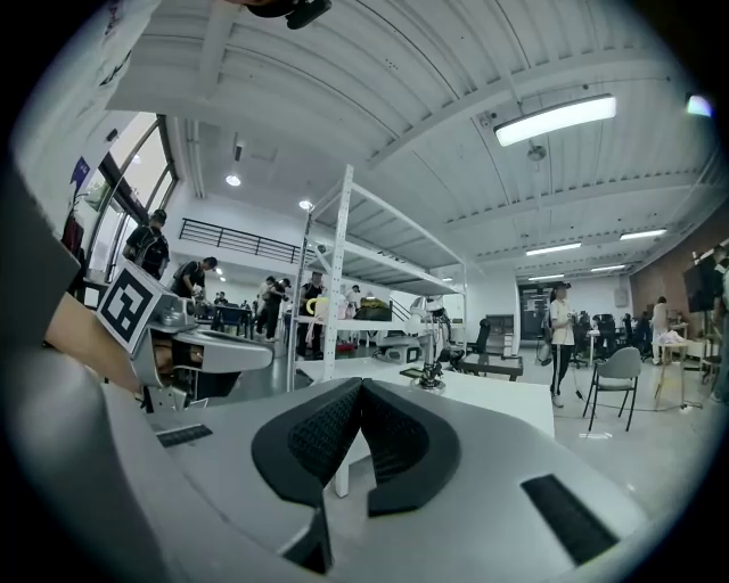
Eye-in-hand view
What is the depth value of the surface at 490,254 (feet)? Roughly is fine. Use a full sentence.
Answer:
The depth of the surface at 490,254 is 13 feet.
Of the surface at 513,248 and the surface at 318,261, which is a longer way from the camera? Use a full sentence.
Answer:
Of the surface at 513,248 and the surface at 318,261, the more distant from the viewpoint is the surface at 513,248.
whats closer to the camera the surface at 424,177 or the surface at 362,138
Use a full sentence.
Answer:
Between the surface at 362,138 and the surface at 424,177, the nearer to the camera turns out to be the surface at 362,138.
